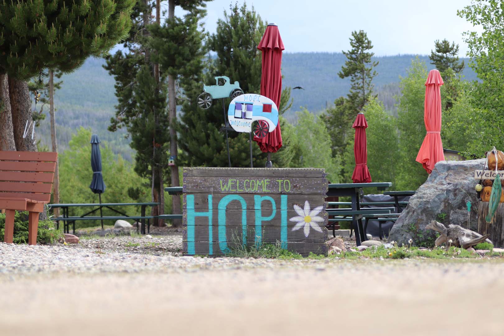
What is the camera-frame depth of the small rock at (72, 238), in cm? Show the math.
Opposite edges: (64, 238), (79, 238)
Physical span across the view ≈ 26.6 cm
Span in the image = 79 - 64 = 15 px
Focal length ≈ 990 px
Depth = focal length · physical span / span in the image = 990 · 26.6 / 15 = 1755.6 cm
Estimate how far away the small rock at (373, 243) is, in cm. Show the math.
Opposite edges: (360, 244), (382, 243)
Physical span across the view ≈ 34.2 cm
Span in the image = √((382 - 360)² + (244 - 243)²) = 22 px
Depth = focal length · physical span / span in the image = 990 · 34.2 / 22 = 1539.0 cm
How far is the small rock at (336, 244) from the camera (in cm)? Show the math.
Opposite edges: (325, 243), (345, 245)
Physical span across the view ≈ 32.4 cm
Span in the image = √((345 - 325)² + (245 - 243)²) = 20 px
Depth = focal length · physical span / span in the image = 990 · 32.4 / 20 = 1603.8 cm
